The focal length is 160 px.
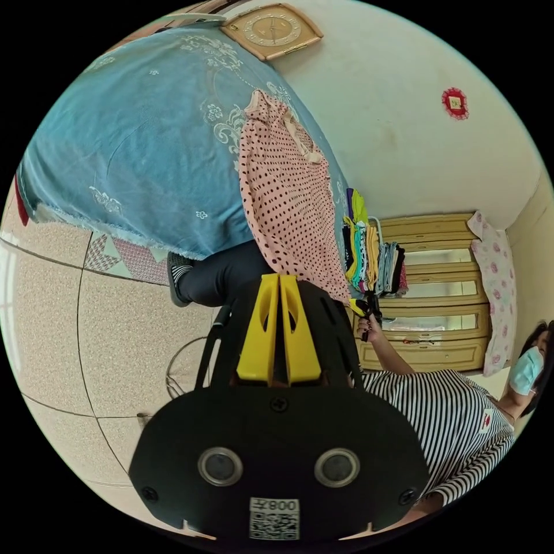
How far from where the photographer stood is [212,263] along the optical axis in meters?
0.39

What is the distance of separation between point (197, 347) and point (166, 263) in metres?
0.40

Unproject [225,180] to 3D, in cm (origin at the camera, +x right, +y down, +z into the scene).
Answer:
(-8.2, -15.5, 21.4)

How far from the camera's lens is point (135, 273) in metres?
0.46

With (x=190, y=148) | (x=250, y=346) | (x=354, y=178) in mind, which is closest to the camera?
(x=250, y=346)

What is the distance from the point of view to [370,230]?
0.74m

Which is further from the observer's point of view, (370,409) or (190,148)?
(190,148)

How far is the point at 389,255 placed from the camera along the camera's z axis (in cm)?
93.3

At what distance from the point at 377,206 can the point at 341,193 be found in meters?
0.80

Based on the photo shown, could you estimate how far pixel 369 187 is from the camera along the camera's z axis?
3.886 feet

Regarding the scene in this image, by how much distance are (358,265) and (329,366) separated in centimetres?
79.3

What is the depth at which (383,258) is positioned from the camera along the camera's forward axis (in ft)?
3.12

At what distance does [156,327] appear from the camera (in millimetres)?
514

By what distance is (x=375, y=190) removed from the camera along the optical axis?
1194mm

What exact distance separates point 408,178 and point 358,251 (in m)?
1.02

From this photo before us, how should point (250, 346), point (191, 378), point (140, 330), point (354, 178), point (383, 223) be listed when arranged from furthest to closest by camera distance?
point (383, 223), point (354, 178), point (191, 378), point (140, 330), point (250, 346)

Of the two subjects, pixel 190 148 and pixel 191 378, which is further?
pixel 191 378

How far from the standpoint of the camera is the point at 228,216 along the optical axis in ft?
0.83

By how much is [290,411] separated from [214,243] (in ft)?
1.17

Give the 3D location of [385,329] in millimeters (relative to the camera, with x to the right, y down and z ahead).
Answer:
(1122, 507, 1438)

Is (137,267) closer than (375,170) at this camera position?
Yes

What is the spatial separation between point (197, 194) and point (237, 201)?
0.07m

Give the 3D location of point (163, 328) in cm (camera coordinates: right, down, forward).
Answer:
(-46.5, 18.7, 53.5)
